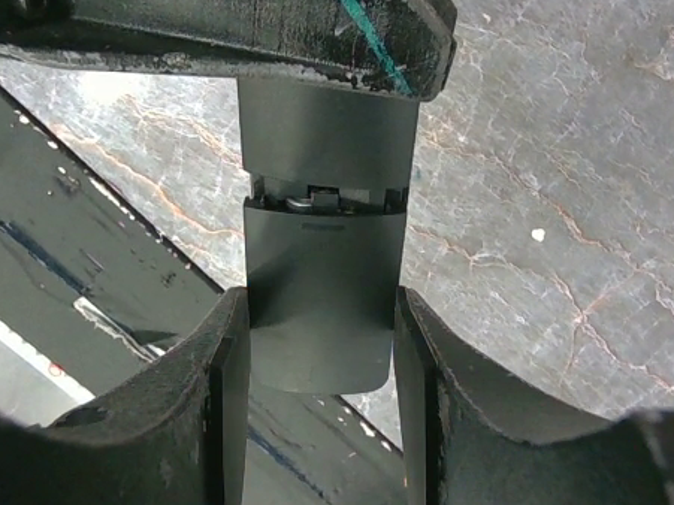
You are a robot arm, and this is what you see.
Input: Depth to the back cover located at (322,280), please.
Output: ~5.4 inches.
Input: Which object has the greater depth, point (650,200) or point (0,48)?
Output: Point (650,200).
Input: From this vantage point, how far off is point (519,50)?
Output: ~10.5 inches.
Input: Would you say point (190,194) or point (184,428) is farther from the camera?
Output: Point (190,194).
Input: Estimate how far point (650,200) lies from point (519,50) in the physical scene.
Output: ~4.0 inches.
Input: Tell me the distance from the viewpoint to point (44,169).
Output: ~12.2 inches.
